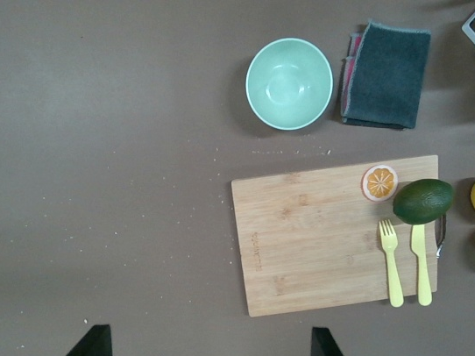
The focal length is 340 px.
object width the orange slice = 56 mm
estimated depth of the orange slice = 532 mm
